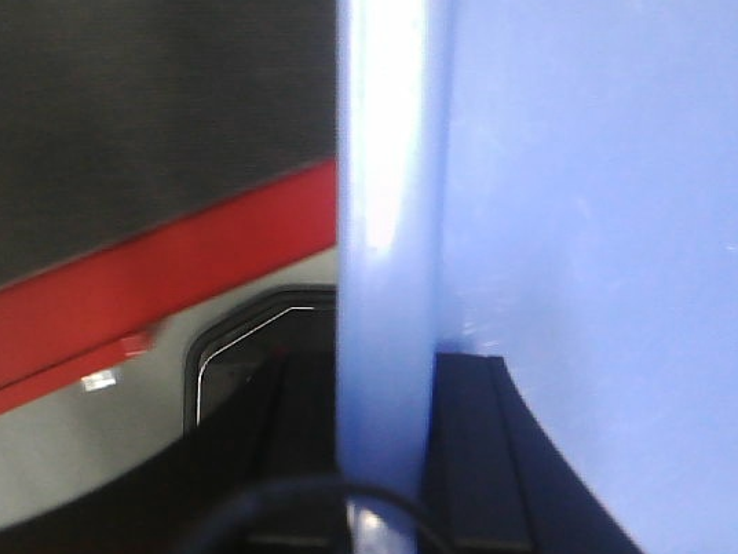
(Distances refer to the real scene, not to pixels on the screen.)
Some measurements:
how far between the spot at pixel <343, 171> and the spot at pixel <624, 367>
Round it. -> 9 centimeters
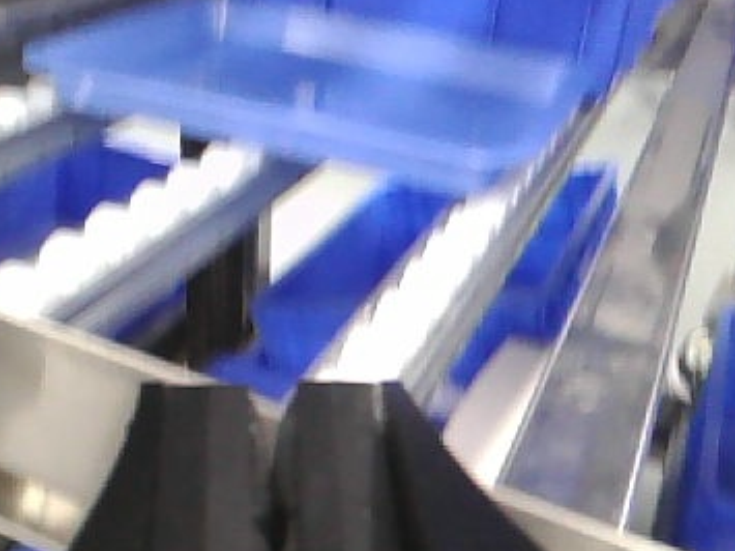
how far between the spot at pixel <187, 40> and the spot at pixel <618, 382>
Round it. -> 46 centimeters
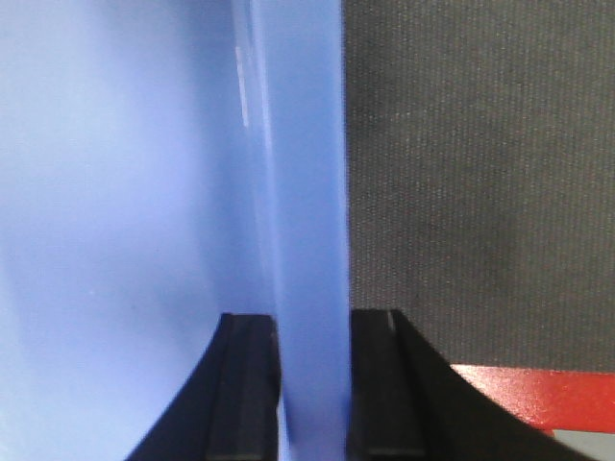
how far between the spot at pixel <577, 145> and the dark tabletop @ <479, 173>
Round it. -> 4 centimeters
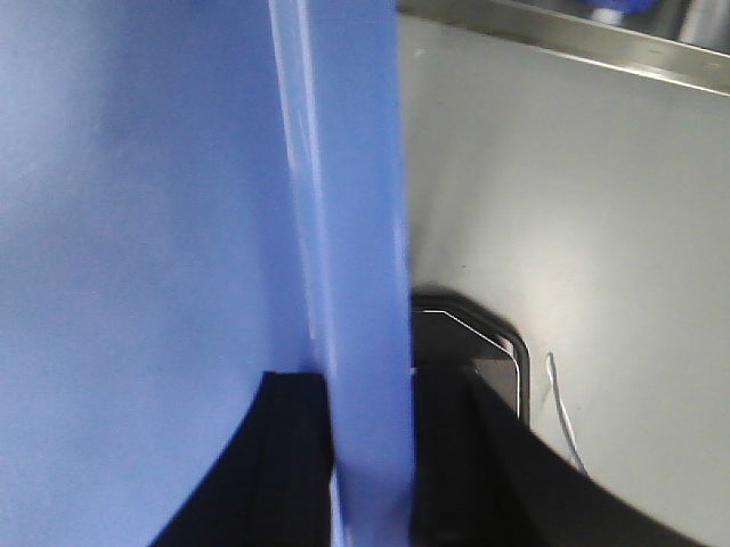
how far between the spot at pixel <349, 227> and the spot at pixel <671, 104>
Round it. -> 116 centimeters
